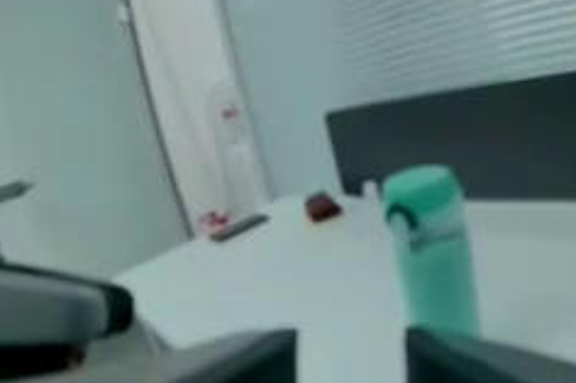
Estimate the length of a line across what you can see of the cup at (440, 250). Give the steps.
Real span: about 5.6 cm
Edges: (396, 256), (469, 247)
Span in the image = sqrt((469 - 396)^2 + (256 - 247)^2) = 74 px
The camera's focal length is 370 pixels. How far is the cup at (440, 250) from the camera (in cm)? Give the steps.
Distance = focal length * real span / span in the image = 370 * 5.6 / 74 = 28.0 cm
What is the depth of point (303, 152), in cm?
110.6
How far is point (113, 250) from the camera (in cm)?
170.2
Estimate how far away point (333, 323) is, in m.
0.49
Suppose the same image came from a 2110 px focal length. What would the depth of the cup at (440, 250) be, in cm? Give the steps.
Distance = focal length * real span / span in the image = 2110 * 5.6 / 74 = 159.7 cm
